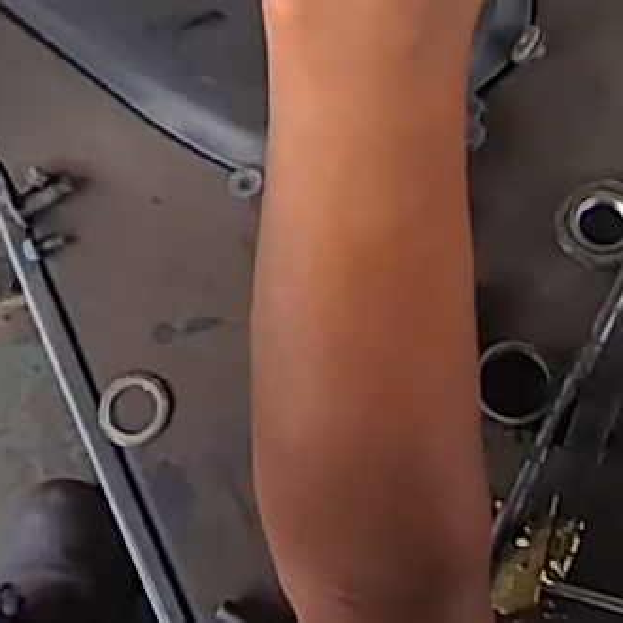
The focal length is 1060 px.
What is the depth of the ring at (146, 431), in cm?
52.2
